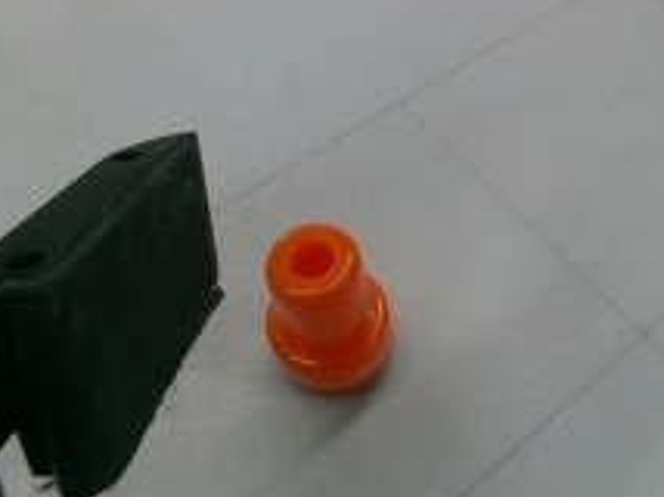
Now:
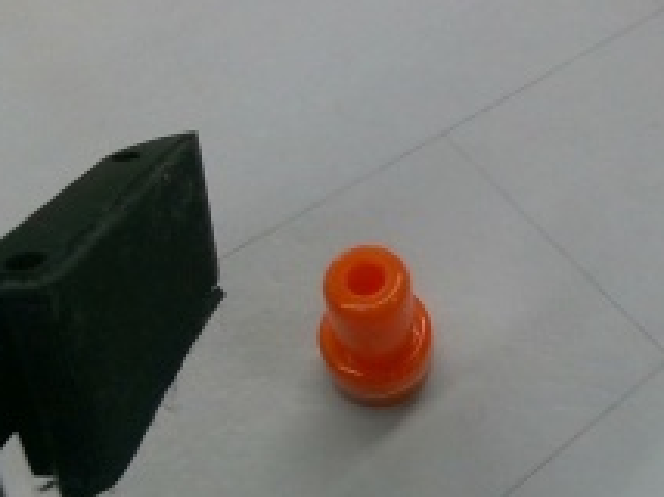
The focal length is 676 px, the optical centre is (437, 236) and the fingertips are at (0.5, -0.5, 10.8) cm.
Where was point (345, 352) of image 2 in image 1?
[295, 340]
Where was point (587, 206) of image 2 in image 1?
[555, 176]
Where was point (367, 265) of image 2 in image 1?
[314, 246]
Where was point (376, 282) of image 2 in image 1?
[324, 264]
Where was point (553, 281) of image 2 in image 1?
[519, 255]
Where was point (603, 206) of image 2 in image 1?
[571, 175]
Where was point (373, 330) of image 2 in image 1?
[324, 316]
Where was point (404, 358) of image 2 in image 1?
[360, 344]
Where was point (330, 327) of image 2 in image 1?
[277, 314]
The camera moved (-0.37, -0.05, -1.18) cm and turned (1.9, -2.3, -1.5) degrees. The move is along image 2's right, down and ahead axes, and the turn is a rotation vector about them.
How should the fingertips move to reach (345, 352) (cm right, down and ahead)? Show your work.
In image 1: (295, 340)
Lens distortion: small
Without the rotation = (295, 340) rotated by (-1.9, 2.3, 1.5) degrees = (319, 359)
Shift in x = 319 - 345 = -26 px
Pixels from centre = 319 - 437 = -118 px
Depth = (focal length · move right - pixels from centre · move ahead) / shift = (676 · (-0.37) - (-118) · (-1.18)) / (-26) = (-250.12 - 139.24) / (-26) = -389.36 / (-26) = 15.0 cm
Right of the camera = (x - centre x) · depth / focal length = (345 - 437) · 15.0 / 676 = -2.0 cm
Down from the camera = (y - centre y) · depth / focal length = (352 - 236) · 15.0 / 676 = 2.6 cm
From the fingertips = (right, down, depth) - fingertips = (-2.0, 2.6, 15.0) - (0.5, -0.5, 10.8) = (-2.5, 3.1, 4.2) cm
Between the fingers? no
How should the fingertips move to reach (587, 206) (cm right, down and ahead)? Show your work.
In image 1: (555, 176)
Lens distortion: small
Without the rotation = (555, 176) rotated by (-1.9, 2.3, 1.5) degrees = (584, 202)
Shift in y = 202 - 206 = -4 px, too small to triangulate
Depth ≈ 18.8 cm
Right of the camera = (x - centre x) · depth / focal length = (587 - 437) · 18.8 / 676 = 4.2 cm
Down from the camera = (y - centre y) · depth / focal length = (206 - 236) · 18.8 / 676 = -0.8 cm
From the fingertips = (right, down, depth) - fingertips = (4.2, -0.8, 18.8) - (0.5, -0.5, 10.8) = (3.7, -0.3, 8.0) cm
Between the fingers? no
